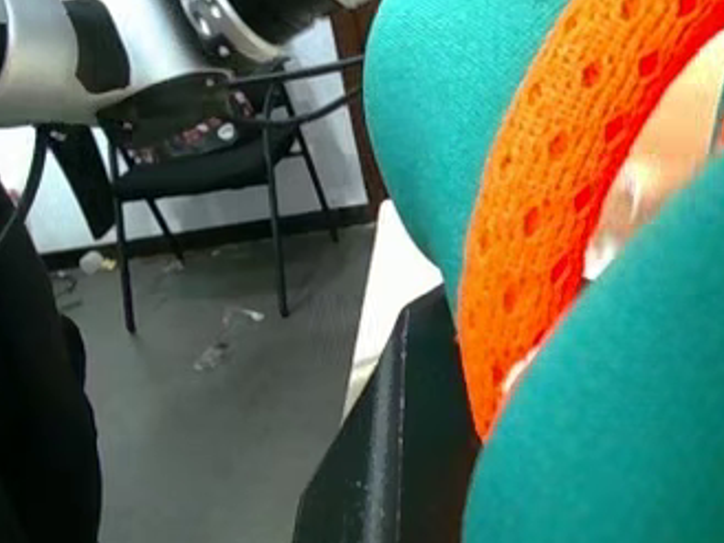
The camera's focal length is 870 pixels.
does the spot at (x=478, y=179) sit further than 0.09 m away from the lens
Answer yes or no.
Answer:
no
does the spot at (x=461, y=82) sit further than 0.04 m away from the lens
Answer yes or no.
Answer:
yes
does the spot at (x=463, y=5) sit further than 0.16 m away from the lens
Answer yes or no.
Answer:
no
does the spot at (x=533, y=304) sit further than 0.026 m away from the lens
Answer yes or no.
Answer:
yes
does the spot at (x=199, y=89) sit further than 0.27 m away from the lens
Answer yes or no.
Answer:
yes
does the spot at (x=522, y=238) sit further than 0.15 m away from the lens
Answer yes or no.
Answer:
no
